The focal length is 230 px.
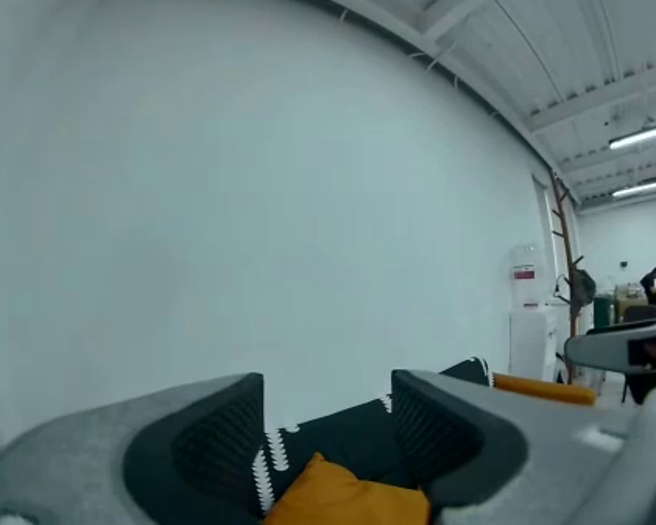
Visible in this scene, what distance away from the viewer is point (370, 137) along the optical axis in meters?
1.017

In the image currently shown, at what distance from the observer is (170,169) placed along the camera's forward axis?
63.1 centimetres

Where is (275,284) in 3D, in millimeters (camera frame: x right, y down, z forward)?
(-169, 70, 742)

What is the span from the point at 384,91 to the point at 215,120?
93.2 centimetres

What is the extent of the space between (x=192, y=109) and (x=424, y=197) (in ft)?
3.556

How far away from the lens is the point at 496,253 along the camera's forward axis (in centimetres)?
144.1

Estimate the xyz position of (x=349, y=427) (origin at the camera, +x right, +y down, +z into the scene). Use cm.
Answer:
(7.4, 58.3, 72.9)

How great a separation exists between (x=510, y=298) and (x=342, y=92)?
1.765m

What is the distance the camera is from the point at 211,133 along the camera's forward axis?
0.699 meters

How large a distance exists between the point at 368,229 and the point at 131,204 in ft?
2.711

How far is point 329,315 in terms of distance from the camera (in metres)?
0.814

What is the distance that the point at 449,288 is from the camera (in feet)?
3.724

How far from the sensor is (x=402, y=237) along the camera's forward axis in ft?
3.348

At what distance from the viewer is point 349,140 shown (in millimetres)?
959

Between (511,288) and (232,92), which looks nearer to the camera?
(232,92)

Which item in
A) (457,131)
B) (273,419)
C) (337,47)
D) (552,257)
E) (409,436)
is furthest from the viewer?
(552,257)

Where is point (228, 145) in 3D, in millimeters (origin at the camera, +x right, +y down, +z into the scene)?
(-339, -396, 722)

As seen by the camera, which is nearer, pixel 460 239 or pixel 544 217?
pixel 460 239

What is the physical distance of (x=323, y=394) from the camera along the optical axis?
2.507 feet

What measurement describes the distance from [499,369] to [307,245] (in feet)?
5.202

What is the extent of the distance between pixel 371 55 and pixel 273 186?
44.78 inches

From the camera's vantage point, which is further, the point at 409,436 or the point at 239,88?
the point at 239,88

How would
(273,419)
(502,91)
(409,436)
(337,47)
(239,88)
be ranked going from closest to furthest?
(409,436)
(273,419)
(239,88)
(337,47)
(502,91)
